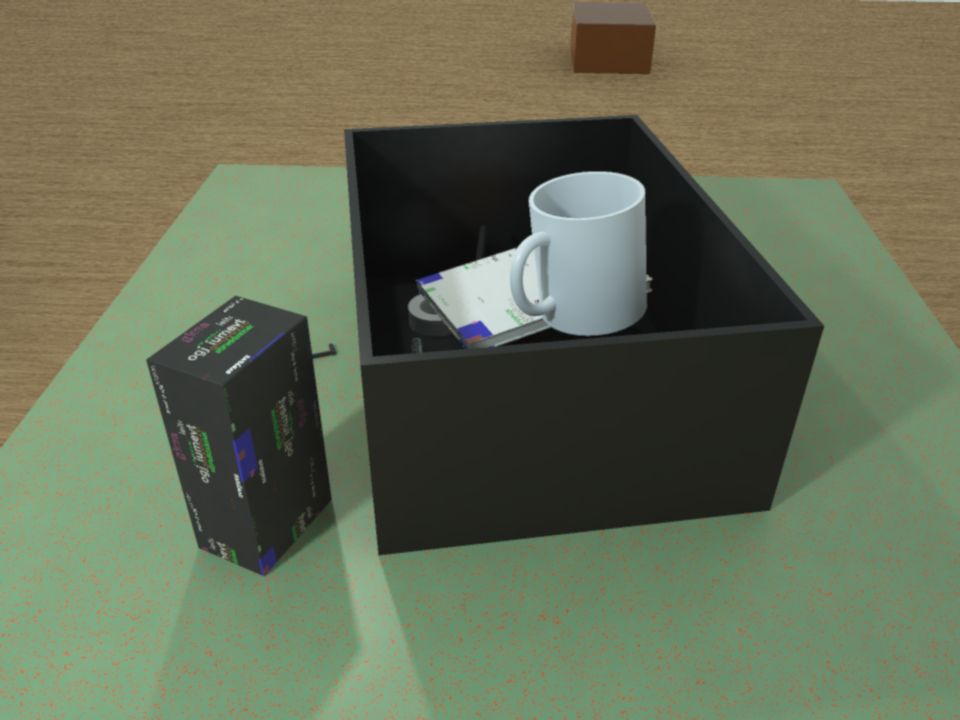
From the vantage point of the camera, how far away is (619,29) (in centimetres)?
355.5

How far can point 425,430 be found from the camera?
54.4 cm

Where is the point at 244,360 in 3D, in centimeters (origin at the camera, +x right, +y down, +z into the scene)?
(-14.3, 0.0, 51.0)

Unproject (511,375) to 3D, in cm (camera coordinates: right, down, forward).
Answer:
(2.0, 1.0, 52.9)

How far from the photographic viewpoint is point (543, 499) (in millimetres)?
598

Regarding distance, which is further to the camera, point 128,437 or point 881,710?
point 128,437

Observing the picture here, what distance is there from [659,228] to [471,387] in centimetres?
36.0

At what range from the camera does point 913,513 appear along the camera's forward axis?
643 mm

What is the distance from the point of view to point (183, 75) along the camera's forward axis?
141.98 inches

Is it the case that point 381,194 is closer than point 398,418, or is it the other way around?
point 398,418

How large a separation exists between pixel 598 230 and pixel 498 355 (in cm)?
14.3

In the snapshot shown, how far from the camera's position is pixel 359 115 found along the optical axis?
3.219m

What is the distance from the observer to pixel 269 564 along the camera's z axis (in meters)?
0.590

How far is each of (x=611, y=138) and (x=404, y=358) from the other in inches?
18.12

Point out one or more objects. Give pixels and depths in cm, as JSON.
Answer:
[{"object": "box", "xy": [245, 430], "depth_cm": 52.2}]

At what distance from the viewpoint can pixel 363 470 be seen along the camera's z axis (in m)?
0.678

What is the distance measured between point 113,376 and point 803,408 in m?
0.629

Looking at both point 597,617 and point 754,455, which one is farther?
point 754,455
